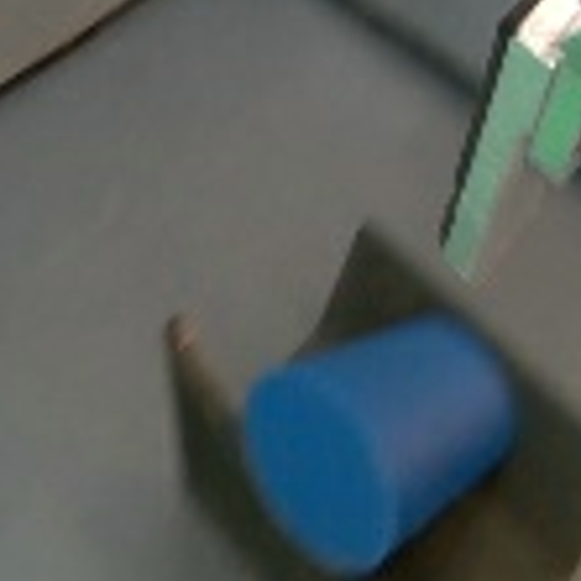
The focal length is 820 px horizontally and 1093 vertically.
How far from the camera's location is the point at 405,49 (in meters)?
0.461

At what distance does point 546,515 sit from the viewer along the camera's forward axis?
0.303 meters

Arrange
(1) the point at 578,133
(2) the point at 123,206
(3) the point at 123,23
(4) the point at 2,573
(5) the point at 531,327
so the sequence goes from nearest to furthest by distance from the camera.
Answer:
(1) the point at 578,133 < (4) the point at 2,573 < (5) the point at 531,327 < (2) the point at 123,206 < (3) the point at 123,23

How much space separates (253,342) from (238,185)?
0.240ft

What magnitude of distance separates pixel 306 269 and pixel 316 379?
0.145m

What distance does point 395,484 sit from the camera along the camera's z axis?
0.227 m

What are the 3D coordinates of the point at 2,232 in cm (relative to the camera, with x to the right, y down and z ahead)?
(-13.9, -2.1, 38.6)

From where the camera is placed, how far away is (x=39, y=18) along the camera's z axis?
439 mm

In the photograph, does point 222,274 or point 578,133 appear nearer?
point 578,133

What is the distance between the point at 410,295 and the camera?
33.1 cm

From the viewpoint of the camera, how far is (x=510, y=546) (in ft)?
1.006

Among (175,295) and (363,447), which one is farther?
(175,295)

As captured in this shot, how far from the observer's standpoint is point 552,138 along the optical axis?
111 mm

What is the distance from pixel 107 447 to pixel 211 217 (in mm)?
104

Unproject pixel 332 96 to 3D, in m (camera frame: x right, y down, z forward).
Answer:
(0.022, -0.079, 0.440)

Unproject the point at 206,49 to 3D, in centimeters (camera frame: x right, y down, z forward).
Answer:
(-4.8, -10.3, 45.8)

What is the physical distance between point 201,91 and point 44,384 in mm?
157

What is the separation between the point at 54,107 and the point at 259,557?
0.759 feet

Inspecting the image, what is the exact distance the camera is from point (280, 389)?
0.793 feet

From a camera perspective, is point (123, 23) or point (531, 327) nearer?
point (531, 327)

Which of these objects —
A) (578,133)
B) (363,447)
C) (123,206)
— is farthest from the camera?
(123,206)

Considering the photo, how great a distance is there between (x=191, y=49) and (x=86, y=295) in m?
0.142

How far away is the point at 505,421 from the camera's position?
30.3 cm
